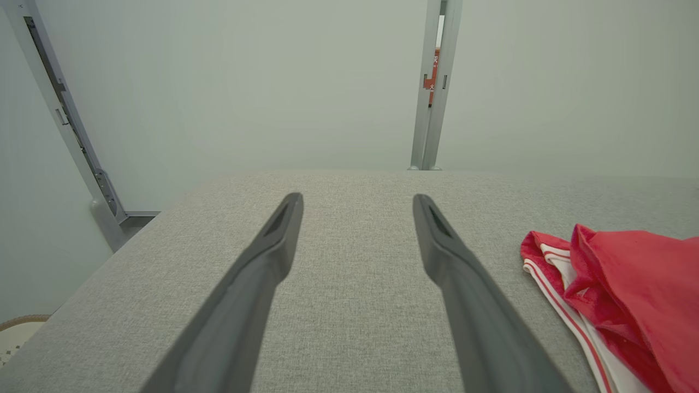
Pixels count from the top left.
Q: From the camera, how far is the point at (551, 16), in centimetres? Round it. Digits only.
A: 62
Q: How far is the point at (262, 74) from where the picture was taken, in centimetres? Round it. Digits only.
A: 69
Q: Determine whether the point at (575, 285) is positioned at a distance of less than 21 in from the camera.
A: Yes.
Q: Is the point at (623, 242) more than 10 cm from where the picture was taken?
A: Yes.
